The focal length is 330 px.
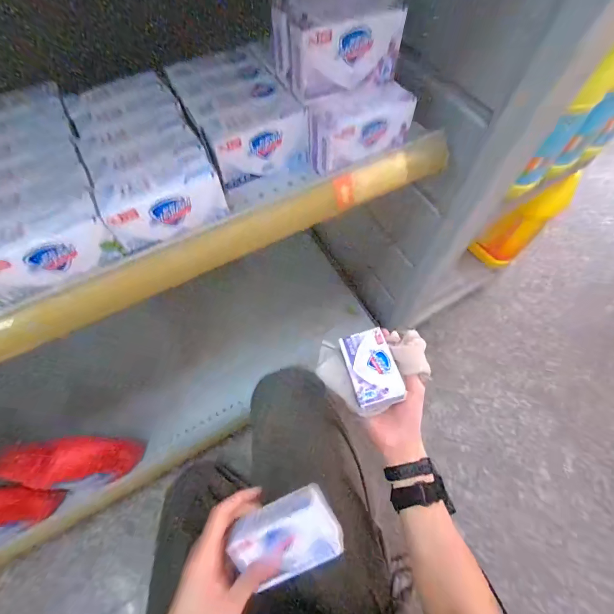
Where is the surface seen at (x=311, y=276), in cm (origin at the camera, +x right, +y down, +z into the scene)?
(1.3, -7.9, 86.4)

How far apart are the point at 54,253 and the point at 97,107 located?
167 mm

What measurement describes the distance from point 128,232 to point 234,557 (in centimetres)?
32.3

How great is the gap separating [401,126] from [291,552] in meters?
0.443

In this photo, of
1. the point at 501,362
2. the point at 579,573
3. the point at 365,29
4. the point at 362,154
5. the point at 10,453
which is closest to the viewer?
the point at 365,29

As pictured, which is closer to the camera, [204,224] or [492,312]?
[204,224]

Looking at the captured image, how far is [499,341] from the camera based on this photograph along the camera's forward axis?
95.5cm

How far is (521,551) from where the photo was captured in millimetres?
729

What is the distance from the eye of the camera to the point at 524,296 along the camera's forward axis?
1008 millimetres

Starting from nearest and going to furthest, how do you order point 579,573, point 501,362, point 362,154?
point 362,154
point 579,573
point 501,362

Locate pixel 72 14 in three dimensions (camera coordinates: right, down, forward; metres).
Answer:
(-0.218, -0.272, 0.306)

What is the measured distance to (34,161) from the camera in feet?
0.946

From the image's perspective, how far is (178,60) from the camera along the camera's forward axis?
13.96 inches

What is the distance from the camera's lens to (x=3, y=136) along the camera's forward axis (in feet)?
0.998

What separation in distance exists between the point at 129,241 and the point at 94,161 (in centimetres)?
7.9

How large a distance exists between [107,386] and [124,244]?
0.499 m

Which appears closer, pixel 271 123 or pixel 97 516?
pixel 271 123

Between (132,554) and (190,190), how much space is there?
0.853 meters

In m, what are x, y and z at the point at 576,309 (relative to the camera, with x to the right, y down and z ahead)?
(0.800, 0.008, 0.978)

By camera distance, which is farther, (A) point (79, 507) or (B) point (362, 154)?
(A) point (79, 507)

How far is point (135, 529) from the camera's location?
74.8 centimetres

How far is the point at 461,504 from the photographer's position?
2.532 ft

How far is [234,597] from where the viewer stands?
311mm
